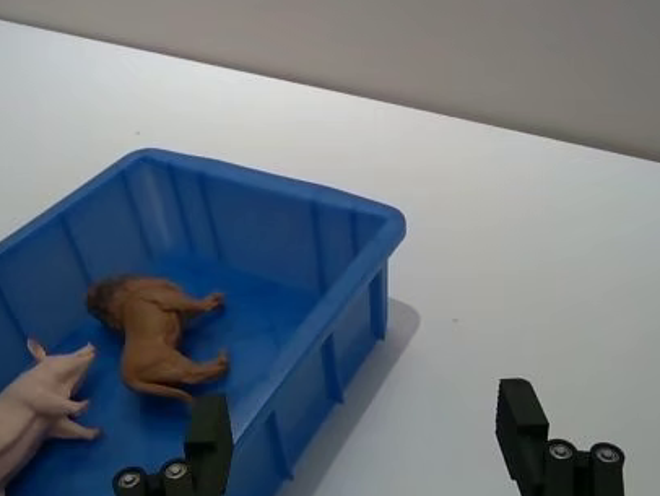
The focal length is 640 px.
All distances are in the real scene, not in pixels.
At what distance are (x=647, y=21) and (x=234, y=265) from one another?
0.32 m

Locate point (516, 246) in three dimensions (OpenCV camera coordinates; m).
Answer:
(0.118, -0.001, 0.403)

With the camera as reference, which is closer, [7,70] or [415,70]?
[415,70]

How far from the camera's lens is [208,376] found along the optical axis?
31.7 centimetres

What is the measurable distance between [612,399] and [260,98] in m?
0.40

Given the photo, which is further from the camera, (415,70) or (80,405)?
(415,70)

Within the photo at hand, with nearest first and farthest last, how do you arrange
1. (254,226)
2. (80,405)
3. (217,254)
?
(80,405) < (254,226) < (217,254)

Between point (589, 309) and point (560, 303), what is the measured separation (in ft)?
0.05

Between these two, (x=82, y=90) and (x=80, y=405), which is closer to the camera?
(x=80, y=405)

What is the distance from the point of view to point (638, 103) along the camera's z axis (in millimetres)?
456

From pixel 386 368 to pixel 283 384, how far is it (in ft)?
0.34

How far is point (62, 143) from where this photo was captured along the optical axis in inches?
21.79

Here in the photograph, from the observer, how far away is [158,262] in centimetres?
40.6

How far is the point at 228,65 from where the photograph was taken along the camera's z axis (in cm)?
65.2

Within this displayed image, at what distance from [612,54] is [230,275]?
0.31 meters

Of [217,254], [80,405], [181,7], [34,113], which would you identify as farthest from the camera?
[181,7]

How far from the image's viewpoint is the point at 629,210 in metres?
0.42

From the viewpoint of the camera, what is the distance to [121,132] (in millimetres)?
560

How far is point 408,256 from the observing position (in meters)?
0.40

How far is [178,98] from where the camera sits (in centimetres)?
59.9

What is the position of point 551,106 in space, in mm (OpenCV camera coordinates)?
(173, -110, 493)

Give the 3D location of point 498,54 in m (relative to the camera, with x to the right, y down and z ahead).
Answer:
(0.131, -0.151, 0.493)

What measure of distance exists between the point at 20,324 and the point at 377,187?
0.25 m
